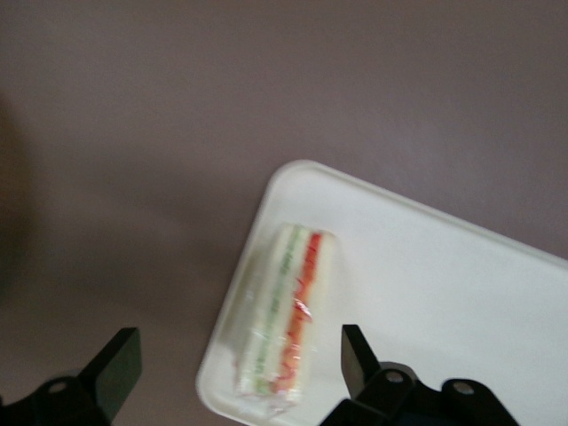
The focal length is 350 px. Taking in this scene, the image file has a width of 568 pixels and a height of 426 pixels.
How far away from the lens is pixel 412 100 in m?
0.308

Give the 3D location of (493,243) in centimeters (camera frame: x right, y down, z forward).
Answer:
(19.2, 2.4, 31.9)

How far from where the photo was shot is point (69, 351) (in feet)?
1.164

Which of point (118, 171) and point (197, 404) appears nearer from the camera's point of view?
point (118, 171)

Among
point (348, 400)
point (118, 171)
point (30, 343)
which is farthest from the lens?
point (30, 343)

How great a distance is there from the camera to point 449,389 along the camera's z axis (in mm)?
99

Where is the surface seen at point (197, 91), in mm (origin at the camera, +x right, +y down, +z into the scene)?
(-82, -115, 315)

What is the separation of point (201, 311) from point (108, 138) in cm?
18.9

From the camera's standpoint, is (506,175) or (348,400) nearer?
(348,400)

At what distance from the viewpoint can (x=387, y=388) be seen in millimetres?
100

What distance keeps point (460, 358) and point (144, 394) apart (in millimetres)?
323

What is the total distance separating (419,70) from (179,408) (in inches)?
16.00

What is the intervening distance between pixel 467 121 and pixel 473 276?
14.4 centimetres

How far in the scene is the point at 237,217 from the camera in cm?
32.9

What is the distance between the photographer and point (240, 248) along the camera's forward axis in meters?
0.333

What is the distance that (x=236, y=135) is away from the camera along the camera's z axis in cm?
31.8

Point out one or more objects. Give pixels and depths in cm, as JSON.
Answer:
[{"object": "cream tray", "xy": [443, 293], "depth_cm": 32.7}, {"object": "sandwich", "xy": [285, 325], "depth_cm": 26.4}]

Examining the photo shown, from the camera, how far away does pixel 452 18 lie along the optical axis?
0.978 ft
